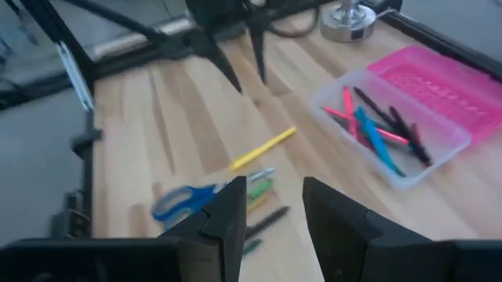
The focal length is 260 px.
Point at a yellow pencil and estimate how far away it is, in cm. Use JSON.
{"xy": [245, 159], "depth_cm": 42.3}
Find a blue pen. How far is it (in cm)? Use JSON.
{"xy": [365, 121], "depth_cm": 41.3}
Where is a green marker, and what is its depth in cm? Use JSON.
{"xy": [263, 185], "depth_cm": 39.1}
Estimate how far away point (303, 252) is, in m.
0.326
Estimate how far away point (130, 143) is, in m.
0.488
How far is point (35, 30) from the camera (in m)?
3.108
